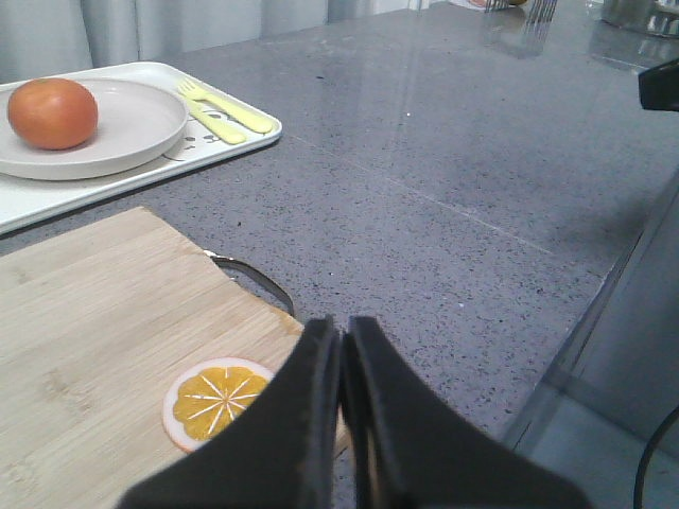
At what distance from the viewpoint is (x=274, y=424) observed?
74 millimetres

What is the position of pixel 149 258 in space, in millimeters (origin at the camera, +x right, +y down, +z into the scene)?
(-126, 18, 345)

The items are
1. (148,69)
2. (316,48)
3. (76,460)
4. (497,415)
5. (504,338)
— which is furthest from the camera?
(316,48)

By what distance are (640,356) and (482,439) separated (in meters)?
1.285

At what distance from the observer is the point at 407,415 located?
7.8 centimetres

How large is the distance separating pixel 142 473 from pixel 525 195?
39.9 centimetres

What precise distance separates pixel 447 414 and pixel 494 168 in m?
0.492

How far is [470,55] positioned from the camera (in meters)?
0.886

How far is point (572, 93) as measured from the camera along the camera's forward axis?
761 mm

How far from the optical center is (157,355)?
278 mm

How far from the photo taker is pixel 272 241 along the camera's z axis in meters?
0.399

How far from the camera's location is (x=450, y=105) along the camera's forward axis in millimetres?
684

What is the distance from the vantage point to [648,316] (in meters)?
1.102

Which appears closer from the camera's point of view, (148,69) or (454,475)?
(454,475)

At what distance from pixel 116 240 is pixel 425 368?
0.732ft

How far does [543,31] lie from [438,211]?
81.6cm

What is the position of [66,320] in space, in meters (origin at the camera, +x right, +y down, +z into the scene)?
(-0.153, 0.050, 0.294)

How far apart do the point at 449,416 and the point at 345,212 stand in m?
0.368

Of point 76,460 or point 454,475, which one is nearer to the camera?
point 454,475

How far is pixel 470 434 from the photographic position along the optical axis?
0.237 feet

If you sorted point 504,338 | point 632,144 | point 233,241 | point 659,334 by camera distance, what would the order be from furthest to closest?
point 659,334 > point 632,144 > point 233,241 > point 504,338

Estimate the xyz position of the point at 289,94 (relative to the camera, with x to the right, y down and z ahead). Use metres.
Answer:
(-0.066, -0.174, 0.665)

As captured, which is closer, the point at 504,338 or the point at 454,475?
the point at 454,475
